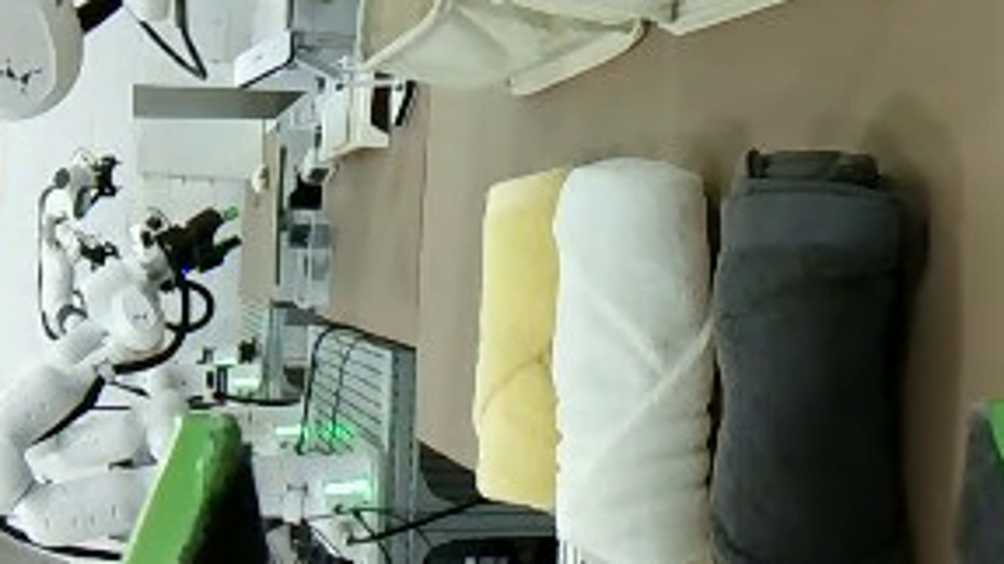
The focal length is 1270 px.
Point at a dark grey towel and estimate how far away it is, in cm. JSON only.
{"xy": [813, 523], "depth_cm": 46.8}
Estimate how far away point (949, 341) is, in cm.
49.1
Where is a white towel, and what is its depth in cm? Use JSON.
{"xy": [634, 338], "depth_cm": 64.1}
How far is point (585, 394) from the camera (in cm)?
65.1
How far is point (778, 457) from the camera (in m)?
0.476
